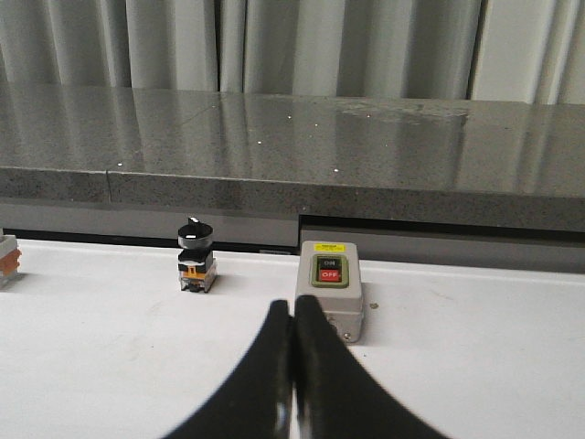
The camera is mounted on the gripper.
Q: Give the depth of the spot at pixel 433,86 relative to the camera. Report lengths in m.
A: 1.080 metres
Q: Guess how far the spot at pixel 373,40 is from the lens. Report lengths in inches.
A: 42.6 inches
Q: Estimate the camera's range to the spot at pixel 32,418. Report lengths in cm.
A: 31.8 centimetres
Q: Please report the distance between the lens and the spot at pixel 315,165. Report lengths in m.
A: 0.560 metres
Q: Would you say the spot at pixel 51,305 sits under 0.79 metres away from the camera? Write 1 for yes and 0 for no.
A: 1
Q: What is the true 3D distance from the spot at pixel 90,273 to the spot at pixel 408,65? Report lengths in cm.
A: 84.3 centimetres
